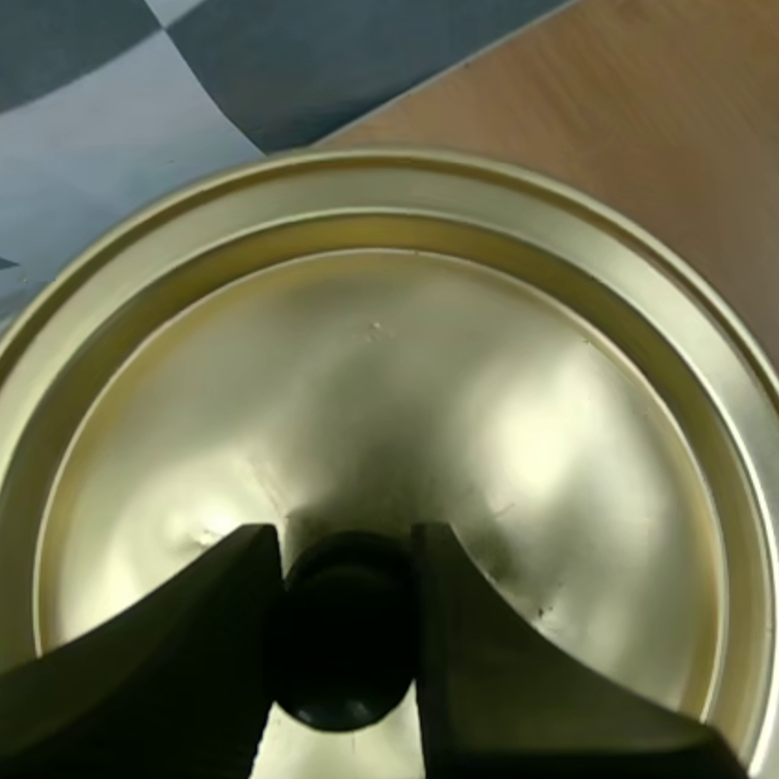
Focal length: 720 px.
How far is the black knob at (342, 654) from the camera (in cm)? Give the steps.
True span ≈ 3.1 cm
Edges: (342, 533), (342, 731)
Apparent span = 731 - 533 = 198 px
Distance from the camera = focal length × true span / apparent span = 720 × 3.1 / 198 = 11.3 cm
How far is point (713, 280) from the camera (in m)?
0.279
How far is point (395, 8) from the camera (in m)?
0.273
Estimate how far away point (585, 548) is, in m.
0.141
